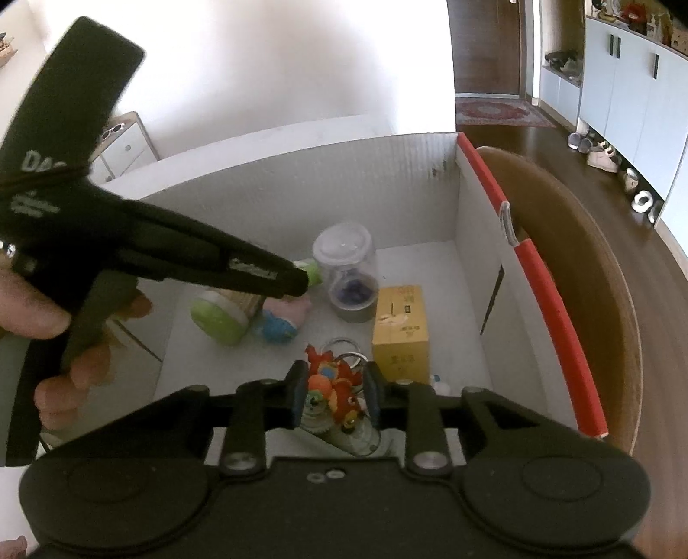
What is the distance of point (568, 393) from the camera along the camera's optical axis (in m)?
0.088

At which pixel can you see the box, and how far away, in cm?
[300, 192], 23.0 cm

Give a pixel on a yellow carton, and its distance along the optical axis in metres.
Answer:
(402,331), 0.166 metres

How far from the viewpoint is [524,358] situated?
0.127 metres

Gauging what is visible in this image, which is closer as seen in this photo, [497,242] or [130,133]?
[497,242]

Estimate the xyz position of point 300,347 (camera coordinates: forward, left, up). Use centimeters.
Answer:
(22.5, 3.1, -4.8)

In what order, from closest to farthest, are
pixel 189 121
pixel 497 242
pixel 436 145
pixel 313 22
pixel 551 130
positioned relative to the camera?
pixel 497 242 → pixel 436 145 → pixel 313 22 → pixel 189 121 → pixel 551 130

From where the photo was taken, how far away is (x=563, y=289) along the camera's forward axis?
0.241m

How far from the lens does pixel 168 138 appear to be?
1080 mm

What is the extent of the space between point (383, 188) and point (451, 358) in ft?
0.421

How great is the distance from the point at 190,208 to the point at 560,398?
266mm

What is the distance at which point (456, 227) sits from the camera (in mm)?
247

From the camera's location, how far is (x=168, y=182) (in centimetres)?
43.4

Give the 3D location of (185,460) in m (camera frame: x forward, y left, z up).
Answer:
(0.051, 0.032, -0.035)

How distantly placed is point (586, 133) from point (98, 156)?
2503 mm

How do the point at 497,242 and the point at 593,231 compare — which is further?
the point at 593,231

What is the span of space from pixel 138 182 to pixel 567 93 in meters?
2.358

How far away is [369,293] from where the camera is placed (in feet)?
0.713

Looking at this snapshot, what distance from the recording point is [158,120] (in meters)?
1.013
